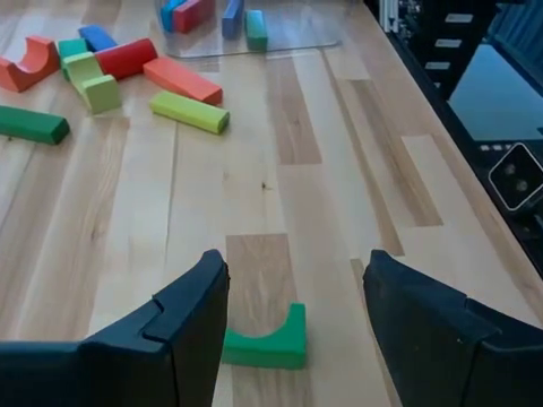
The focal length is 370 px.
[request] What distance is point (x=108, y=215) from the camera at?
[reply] About 27.7 centimeters
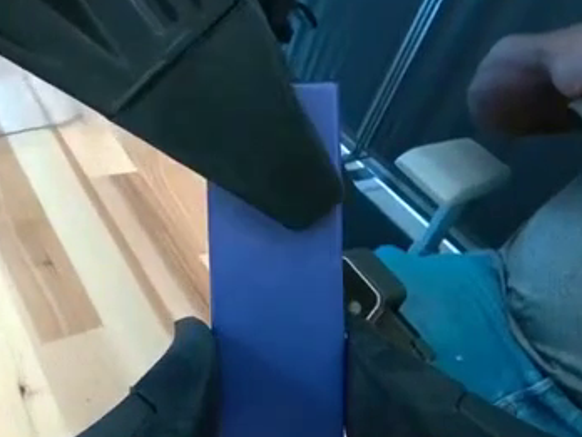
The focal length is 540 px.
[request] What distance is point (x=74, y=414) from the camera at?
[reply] About 26.3 centimeters
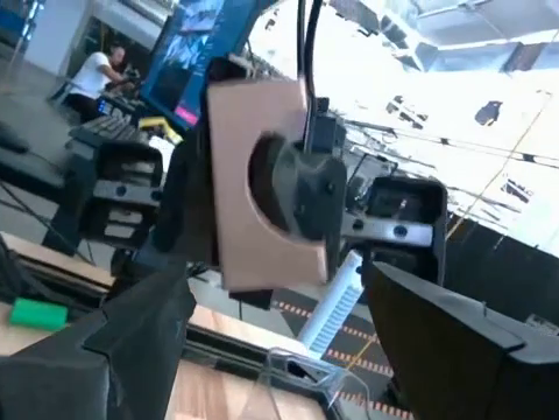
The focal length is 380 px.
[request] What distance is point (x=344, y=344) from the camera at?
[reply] About 329.1 centimeters
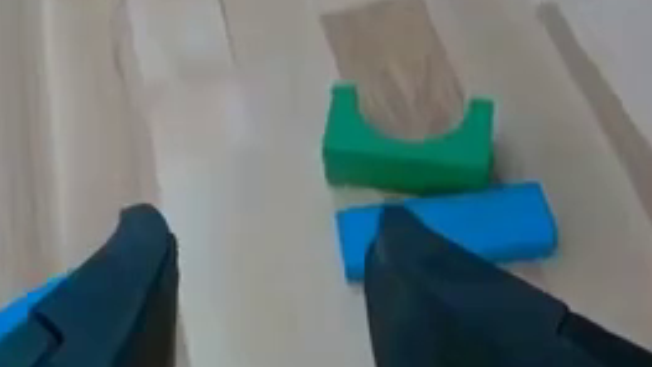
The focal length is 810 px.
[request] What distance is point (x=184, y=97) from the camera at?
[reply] About 35.6 centimeters
